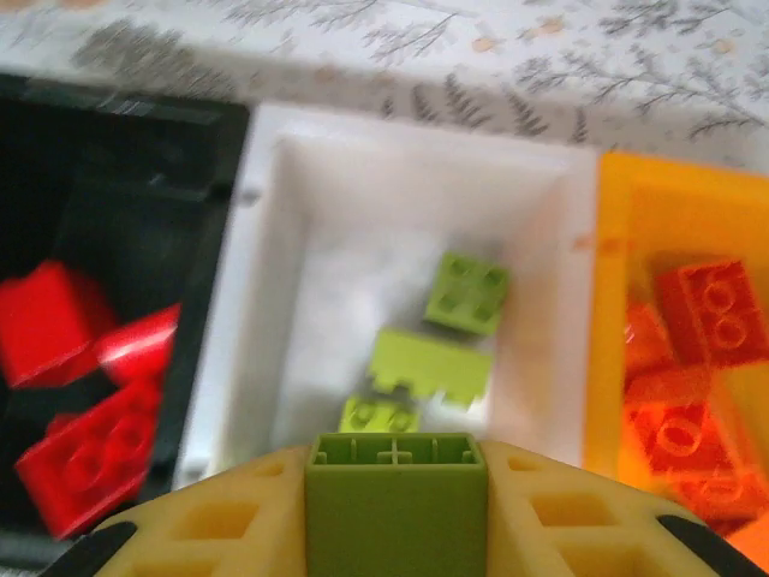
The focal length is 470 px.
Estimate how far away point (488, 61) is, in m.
0.256
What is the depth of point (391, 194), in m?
0.197
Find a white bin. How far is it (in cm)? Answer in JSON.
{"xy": [290, 230], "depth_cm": 19.4}
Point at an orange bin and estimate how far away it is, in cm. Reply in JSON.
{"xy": [613, 302], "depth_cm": 14.9}
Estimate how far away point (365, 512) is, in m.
0.075
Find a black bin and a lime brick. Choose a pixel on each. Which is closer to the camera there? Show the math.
Black bin: pixel (109, 158), depth: about 20.1 cm
Lime brick: pixel (395, 482), depth: about 7.4 cm
Comparison: 7.4 < 20.1
Closer to the camera: lime brick
